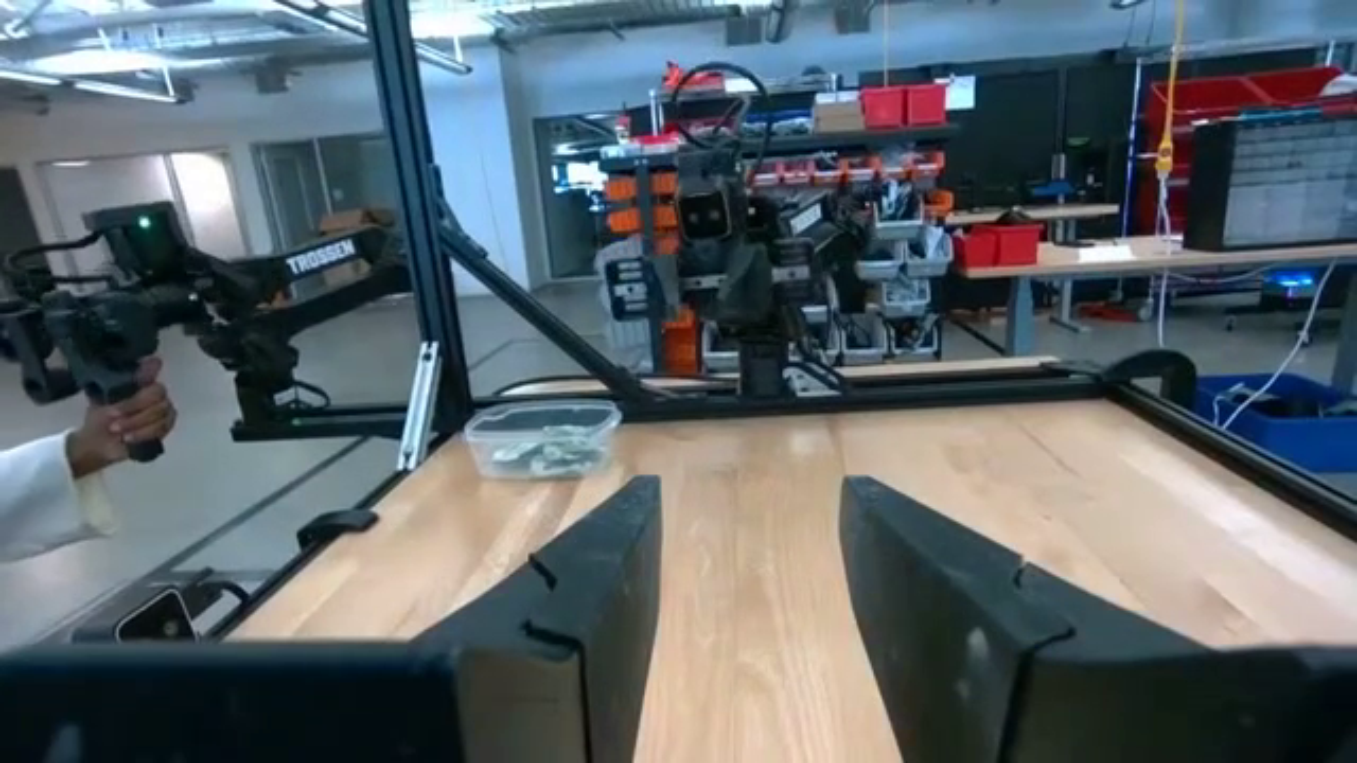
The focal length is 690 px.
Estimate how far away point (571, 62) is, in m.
4.694
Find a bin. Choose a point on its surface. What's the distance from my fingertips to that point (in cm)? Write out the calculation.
Where the fingertips would meet: at (748, 504), depth ≈ 10.9 cm
Bin: at (541, 437), depth ≈ 64.6 cm
Forward = object depth - fingertip depth = 64.6 - 10.9 = 53.7 cm
Right of the fingertips ≈ -14.2 cm
Down from the fingertips ≈ 2.9 cm
Total distance = √(forward² + right² + down²) = √(53.7² + (-14.2)² + 2.9²) = 55.6 cm
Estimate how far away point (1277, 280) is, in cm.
335.3
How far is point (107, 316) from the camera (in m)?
0.577
